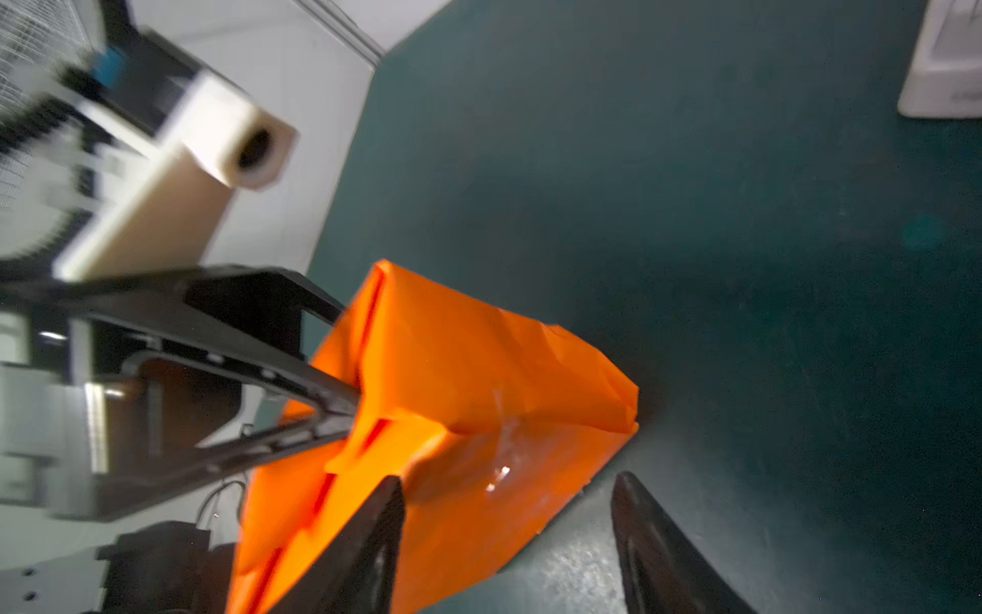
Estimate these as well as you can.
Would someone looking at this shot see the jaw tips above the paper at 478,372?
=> No
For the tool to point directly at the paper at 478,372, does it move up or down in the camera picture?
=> Up
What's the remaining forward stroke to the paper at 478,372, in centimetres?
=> Around 3 centimetres
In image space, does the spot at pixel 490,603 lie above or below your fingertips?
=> Below
